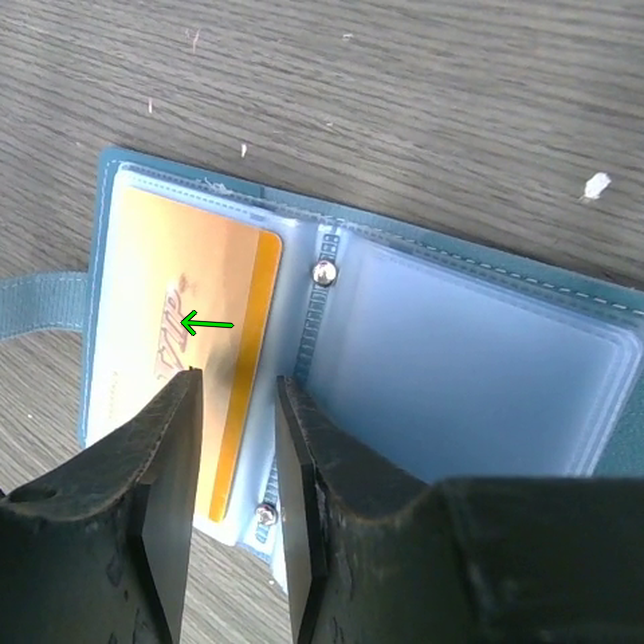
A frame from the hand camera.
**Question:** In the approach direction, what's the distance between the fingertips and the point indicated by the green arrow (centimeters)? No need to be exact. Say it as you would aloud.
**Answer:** two centimetres

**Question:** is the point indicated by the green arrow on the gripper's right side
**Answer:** no

